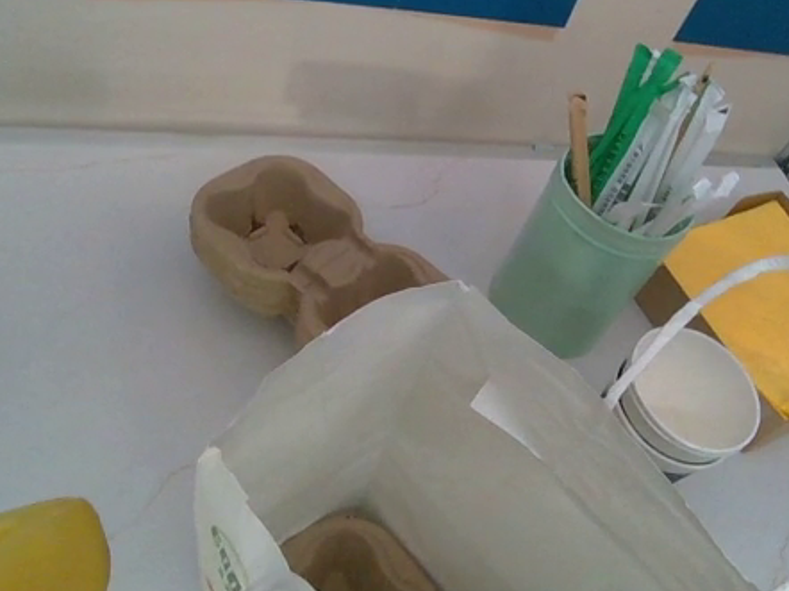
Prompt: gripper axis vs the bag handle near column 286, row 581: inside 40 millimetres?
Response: no

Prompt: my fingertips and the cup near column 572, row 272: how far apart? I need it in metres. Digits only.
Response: 0.424

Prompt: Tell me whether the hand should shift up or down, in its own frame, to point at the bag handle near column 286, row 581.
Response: down

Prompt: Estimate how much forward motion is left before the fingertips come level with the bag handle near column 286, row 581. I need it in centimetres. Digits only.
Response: 5.8

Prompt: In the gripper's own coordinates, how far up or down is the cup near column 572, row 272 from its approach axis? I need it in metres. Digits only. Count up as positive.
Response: -0.147

